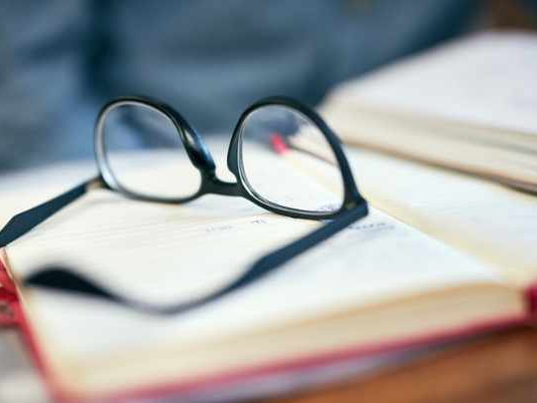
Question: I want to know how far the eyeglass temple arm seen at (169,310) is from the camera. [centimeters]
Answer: approx. 43.5 cm

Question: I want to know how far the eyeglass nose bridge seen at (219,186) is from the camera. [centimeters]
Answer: approx. 55.5 cm

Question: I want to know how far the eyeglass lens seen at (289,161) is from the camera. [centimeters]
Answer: approx. 61.3 cm

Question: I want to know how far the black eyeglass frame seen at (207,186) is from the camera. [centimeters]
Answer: approx. 55.6 cm

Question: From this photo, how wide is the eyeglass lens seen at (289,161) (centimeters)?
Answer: approx. 4.5 cm

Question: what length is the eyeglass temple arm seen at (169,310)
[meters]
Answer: approx. 0.129 m

